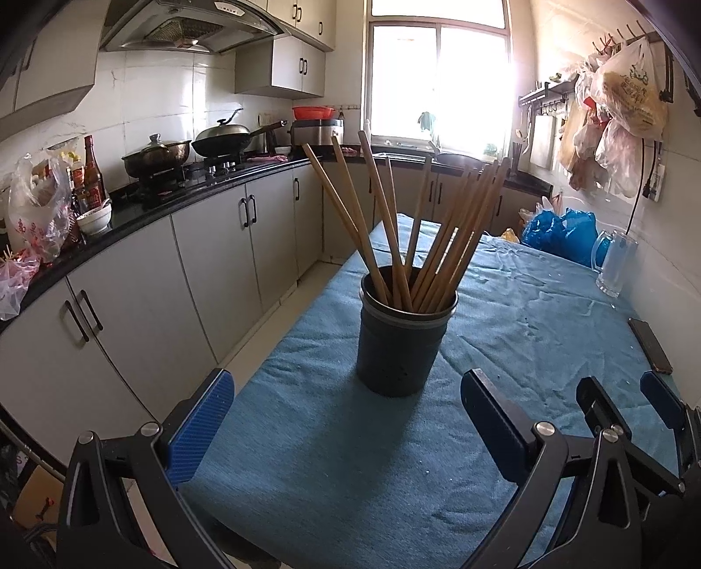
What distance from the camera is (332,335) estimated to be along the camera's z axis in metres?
0.301

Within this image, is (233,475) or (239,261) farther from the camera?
(239,261)

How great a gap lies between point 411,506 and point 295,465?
9.4cm

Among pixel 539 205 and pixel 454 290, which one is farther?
pixel 539 205

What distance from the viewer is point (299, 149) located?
152.8 centimetres

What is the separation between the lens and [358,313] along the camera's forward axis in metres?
0.335

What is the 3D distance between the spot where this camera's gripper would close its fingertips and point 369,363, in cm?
10.2

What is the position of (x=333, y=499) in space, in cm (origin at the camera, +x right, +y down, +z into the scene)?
(-1.1, 15.0, 15.3)

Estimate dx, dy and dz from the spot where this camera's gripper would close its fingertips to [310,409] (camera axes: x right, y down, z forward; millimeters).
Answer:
(-33, 68, 89)

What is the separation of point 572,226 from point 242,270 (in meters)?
1.279

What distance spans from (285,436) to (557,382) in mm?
308

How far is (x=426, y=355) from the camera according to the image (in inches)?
8.36

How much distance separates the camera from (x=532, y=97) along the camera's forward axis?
1.027 metres

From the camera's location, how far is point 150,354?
0.679 m

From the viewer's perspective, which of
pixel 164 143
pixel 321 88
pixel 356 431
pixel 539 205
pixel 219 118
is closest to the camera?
pixel 356 431

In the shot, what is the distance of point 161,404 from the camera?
0.733 m

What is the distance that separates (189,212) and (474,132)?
1.950 metres

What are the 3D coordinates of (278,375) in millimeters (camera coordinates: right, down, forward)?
(-68, 81, 249)

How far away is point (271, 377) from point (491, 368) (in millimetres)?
238

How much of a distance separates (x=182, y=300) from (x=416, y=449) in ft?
2.866

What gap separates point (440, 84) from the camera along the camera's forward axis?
1.497 meters

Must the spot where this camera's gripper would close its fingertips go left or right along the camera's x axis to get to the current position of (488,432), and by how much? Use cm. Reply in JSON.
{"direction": "right", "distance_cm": 5.2}

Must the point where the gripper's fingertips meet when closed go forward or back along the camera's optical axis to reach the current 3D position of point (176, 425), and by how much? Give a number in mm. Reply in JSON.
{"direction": "back", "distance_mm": 64}

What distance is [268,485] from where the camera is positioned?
157 millimetres

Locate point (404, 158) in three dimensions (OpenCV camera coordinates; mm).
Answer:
(343, -821, 1479)

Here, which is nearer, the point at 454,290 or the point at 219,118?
the point at 454,290

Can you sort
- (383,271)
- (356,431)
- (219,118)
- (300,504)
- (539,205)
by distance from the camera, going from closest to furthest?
(300,504) < (356,431) < (383,271) < (539,205) < (219,118)
